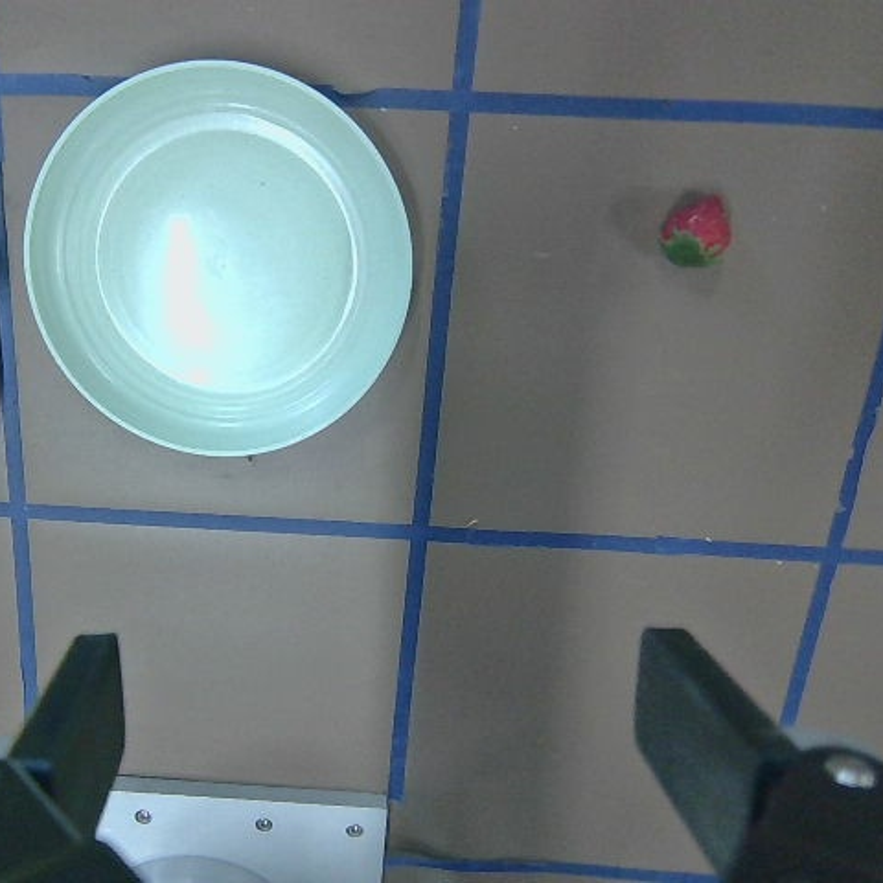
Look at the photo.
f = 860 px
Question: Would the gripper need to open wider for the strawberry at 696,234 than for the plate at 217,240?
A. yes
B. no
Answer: B

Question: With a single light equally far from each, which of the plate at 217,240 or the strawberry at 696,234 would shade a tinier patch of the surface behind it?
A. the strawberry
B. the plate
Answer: A

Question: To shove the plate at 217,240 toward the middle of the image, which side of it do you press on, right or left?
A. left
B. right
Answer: A

